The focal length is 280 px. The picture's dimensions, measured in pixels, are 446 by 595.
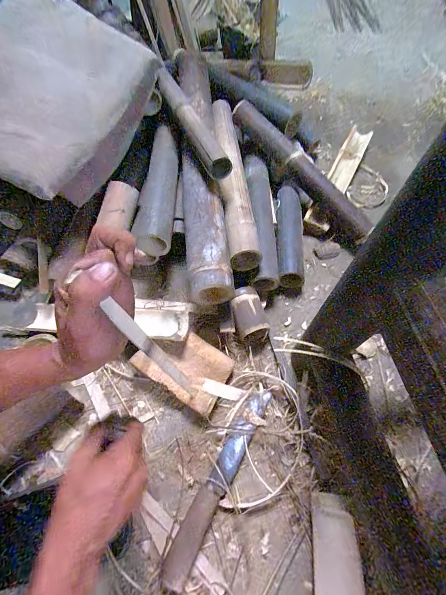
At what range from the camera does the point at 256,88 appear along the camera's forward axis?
0.847m

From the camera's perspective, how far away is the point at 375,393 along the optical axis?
21.16 inches

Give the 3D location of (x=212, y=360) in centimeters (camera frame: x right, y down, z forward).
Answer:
(-1.9, 12.0, 53.7)

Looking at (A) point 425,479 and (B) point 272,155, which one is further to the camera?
(B) point 272,155

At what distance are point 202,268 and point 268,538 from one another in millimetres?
446

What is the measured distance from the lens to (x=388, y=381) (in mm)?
552

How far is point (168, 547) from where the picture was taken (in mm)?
421

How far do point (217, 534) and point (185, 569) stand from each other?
0.062 metres

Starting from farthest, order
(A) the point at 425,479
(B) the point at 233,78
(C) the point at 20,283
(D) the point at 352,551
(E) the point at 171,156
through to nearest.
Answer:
(B) the point at 233,78, (E) the point at 171,156, (C) the point at 20,283, (A) the point at 425,479, (D) the point at 352,551

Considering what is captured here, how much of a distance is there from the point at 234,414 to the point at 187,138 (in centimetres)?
59.9

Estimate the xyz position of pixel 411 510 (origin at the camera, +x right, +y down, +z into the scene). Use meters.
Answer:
(0.291, 0.329, 0.433)

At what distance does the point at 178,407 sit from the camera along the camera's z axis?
0.527 m

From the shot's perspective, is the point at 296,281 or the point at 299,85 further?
the point at 299,85

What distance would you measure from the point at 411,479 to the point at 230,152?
2.593 ft

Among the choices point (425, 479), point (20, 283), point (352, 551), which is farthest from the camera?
point (20, 283)

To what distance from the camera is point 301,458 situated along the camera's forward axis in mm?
478

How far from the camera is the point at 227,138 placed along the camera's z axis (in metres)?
0.754

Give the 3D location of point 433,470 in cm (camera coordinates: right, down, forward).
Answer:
(35.1, 28.8, 46.9)

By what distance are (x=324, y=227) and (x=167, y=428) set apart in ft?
1.889

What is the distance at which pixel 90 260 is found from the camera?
0.232 meters

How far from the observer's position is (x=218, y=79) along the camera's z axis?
2.663 ft

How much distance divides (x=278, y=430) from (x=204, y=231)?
0.394m
